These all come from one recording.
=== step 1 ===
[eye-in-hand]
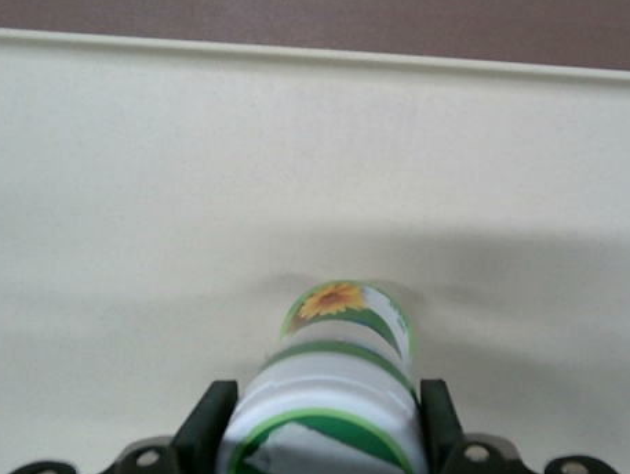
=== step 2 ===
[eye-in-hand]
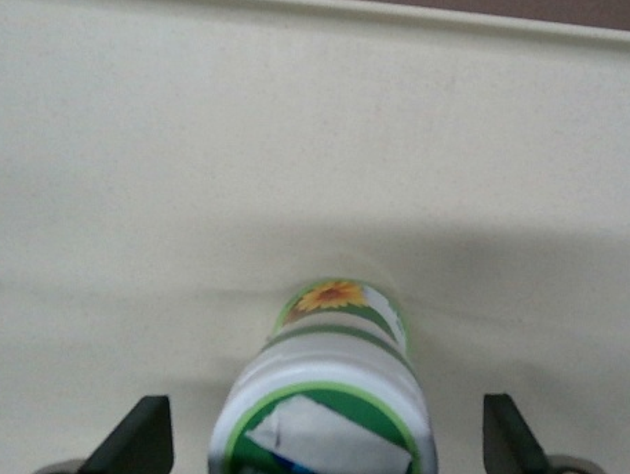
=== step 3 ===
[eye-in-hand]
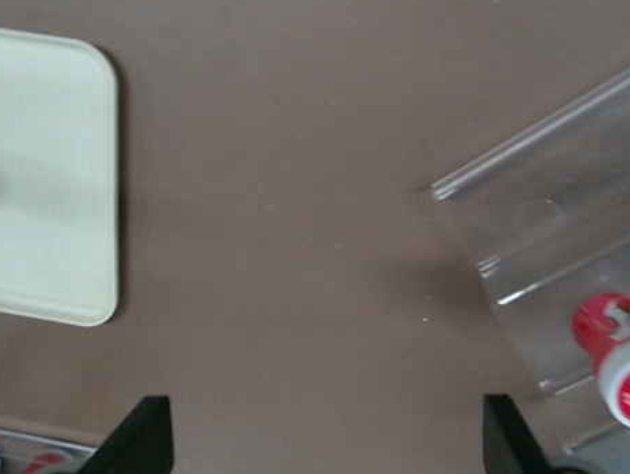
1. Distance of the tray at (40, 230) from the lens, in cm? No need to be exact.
52
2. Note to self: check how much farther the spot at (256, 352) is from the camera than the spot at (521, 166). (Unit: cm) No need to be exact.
10
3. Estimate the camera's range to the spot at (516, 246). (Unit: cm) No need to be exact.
45
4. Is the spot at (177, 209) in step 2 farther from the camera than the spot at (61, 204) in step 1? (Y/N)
N
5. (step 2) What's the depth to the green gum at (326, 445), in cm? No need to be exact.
12
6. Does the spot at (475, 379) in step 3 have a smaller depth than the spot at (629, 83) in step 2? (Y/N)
N
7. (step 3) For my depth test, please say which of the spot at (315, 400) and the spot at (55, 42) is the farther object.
spot at (315, 400)
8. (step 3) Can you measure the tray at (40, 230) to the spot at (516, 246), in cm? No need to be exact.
44
